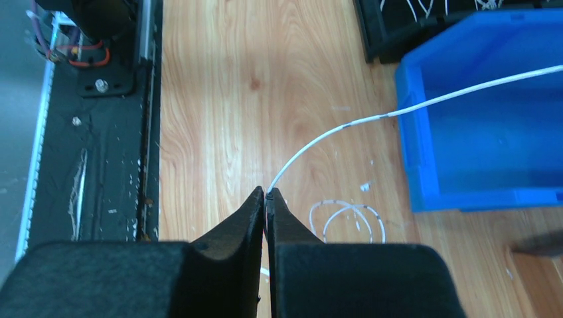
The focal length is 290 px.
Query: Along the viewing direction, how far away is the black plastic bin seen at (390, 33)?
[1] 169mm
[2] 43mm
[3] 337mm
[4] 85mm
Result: [3] 337mm
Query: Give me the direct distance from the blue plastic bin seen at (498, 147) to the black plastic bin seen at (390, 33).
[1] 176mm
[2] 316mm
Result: [1] 176mm
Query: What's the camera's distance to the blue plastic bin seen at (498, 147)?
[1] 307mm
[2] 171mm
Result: [1] 307mm
